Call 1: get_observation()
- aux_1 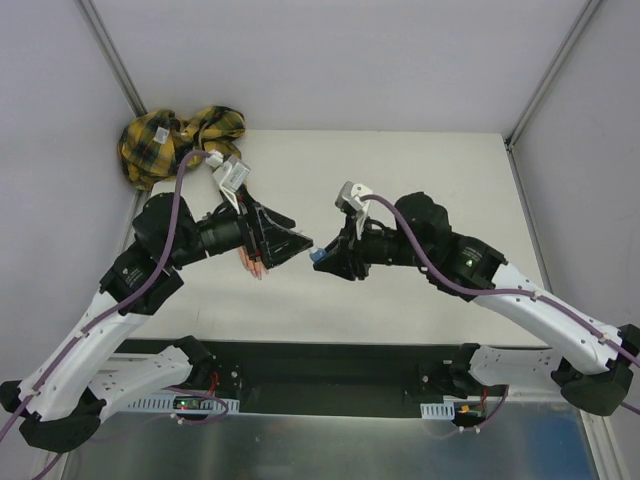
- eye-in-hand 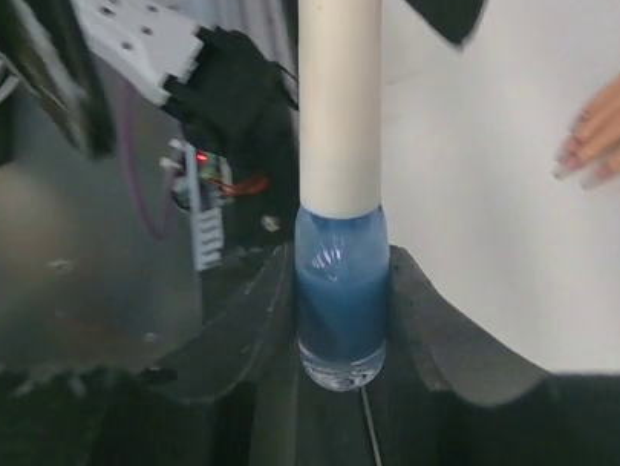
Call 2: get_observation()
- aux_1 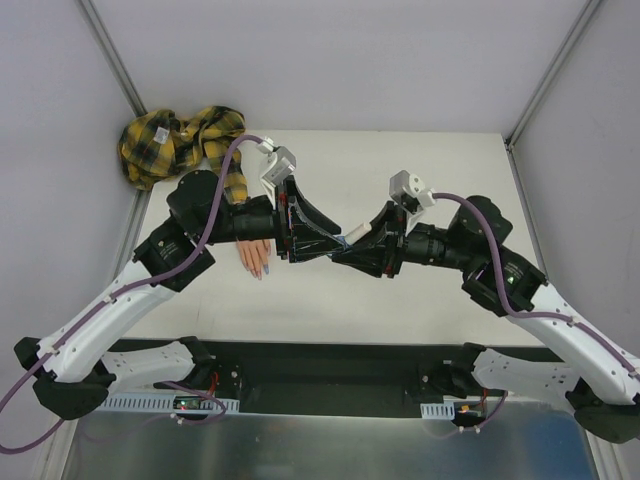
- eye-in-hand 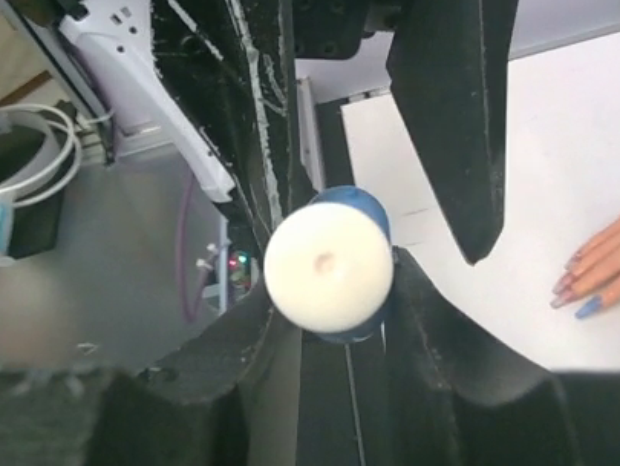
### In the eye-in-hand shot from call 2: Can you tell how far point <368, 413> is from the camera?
~536 mm

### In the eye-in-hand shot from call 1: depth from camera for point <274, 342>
~95 mm

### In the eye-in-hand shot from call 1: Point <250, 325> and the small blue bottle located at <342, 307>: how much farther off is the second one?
~25 mm

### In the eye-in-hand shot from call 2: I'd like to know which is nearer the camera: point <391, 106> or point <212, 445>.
point <212, 445>

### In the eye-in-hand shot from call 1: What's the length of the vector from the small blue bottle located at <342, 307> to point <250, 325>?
~30 mm

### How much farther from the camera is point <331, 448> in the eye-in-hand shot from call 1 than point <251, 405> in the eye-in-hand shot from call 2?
384 mm

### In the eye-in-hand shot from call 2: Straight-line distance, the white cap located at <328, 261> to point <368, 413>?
~456 mm

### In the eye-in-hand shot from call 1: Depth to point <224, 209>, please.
~573 mm

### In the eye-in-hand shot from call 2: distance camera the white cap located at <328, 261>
~109 mm

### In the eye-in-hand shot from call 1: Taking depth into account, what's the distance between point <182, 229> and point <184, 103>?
~167 mm

